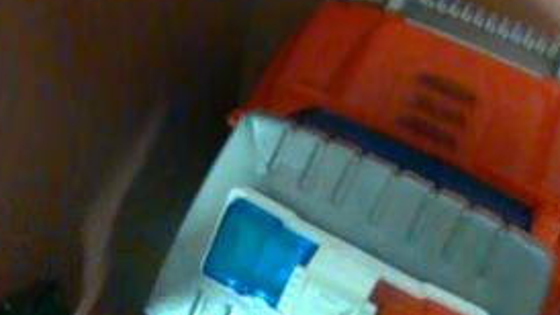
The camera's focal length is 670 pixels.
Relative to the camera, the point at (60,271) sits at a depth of 96mm.
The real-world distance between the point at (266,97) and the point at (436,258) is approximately 32mm.
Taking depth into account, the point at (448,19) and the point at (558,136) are 22mm apart.
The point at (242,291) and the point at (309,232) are 11mm apart.
